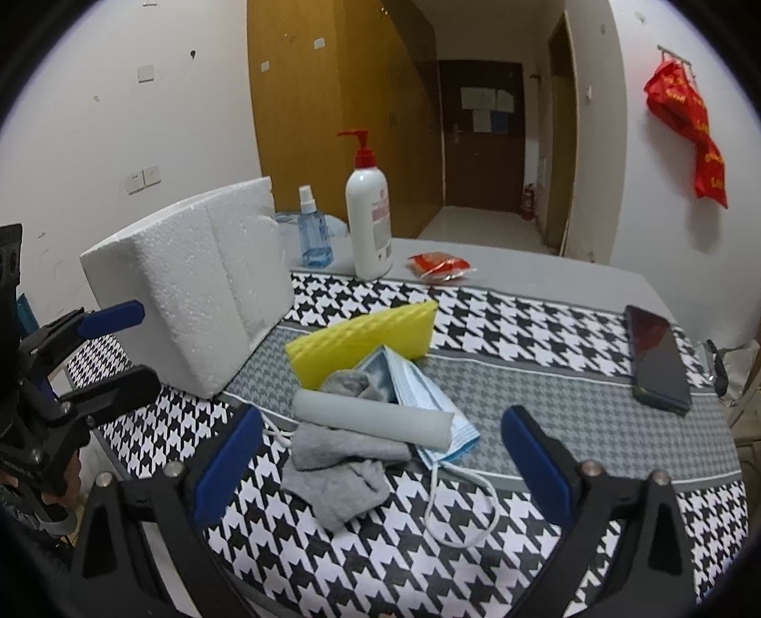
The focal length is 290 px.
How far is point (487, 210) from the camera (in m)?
3.465
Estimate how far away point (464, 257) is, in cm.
43.1
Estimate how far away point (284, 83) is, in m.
1.091
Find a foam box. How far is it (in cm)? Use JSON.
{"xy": [204, 266], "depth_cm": 20.3}
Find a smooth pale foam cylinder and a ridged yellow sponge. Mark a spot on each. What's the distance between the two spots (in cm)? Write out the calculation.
Smooth pale foam cylinder: at (403, 423), depth: about 17.1 cm
Ridged yellow sponge: at (405, 329), depth: about 21.0 cm
Gap across the image: about 5.7 cm
Depth gap = 21.0 - 17.1 = 3.9 cm
Straight-line distance = sqrt(gap across the image^2 + depth gap^2) = sqrt(5.7^2 + 3.9^2) = 6.9 cm
